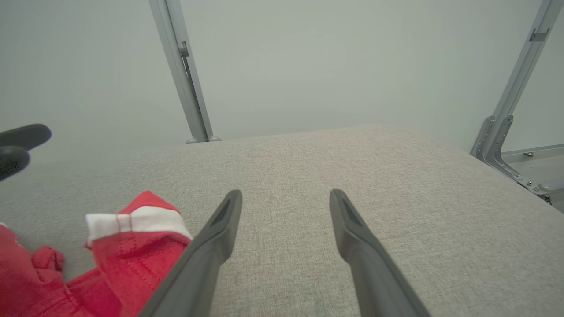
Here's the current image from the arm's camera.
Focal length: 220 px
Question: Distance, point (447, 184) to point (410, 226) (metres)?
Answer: 0.093 metres

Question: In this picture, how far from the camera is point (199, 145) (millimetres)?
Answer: 367 millimetres

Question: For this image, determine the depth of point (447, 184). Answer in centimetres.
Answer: 23.9 centimetres

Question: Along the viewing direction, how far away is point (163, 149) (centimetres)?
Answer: 36.4 centimetres

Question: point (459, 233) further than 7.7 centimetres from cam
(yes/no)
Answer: Yes

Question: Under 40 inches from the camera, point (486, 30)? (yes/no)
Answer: Yes

